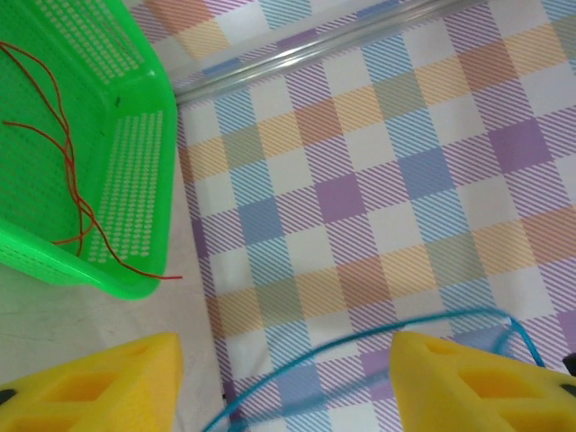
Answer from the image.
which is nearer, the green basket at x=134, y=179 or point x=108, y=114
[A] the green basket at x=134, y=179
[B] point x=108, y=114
[A] the green basket at x=134, y=179
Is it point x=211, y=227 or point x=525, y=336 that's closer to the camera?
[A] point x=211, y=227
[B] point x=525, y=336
[B] point x=525, y=336
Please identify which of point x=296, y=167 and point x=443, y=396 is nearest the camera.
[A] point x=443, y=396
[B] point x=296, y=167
[A] point x=443, y=396
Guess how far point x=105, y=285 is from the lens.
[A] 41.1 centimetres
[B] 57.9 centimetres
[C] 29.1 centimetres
[C] 29.1 centimetres
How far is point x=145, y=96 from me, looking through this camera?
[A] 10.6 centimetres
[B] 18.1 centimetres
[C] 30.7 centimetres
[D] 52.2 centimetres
[D] 52.2 centimetres
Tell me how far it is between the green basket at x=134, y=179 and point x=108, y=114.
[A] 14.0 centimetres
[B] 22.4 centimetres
[A] 14.0 centimetres
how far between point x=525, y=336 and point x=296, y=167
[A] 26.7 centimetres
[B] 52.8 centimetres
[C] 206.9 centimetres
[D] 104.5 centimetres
[B] 52.8 centimetres
